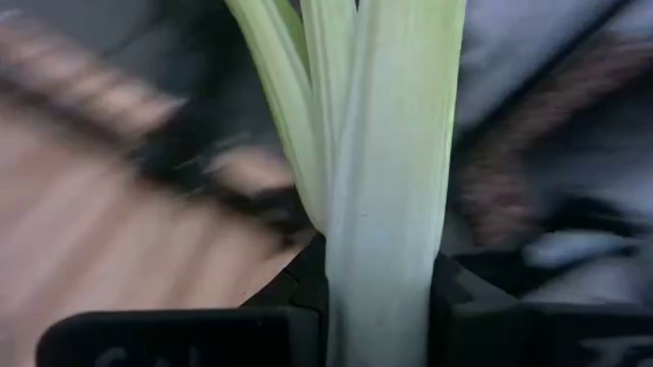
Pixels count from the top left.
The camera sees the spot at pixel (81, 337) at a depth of 36 mm.
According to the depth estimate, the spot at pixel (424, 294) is 74 mm from the camera.
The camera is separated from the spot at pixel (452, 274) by 73 mm.
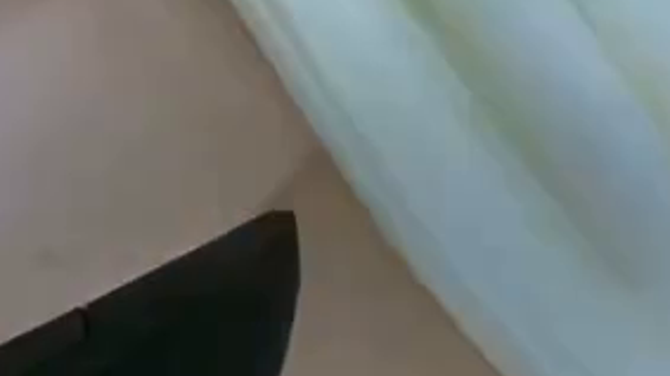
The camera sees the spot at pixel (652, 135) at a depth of 108 mm.
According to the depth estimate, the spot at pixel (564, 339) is 114 mm from the camera.
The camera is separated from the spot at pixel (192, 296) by 83 mm.
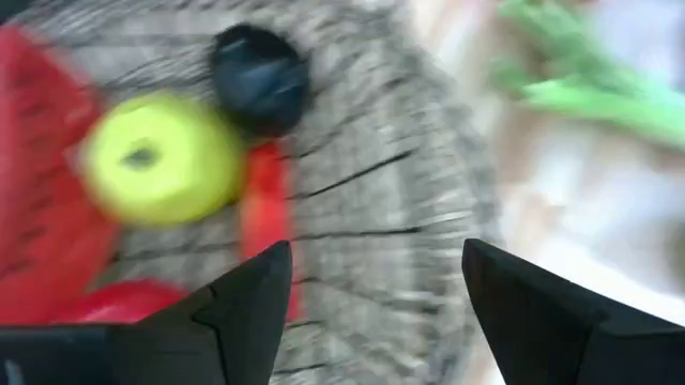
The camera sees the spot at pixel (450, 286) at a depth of 253 mm.
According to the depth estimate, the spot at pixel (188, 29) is 241 mm from the camera.
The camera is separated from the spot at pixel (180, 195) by 171 mm.
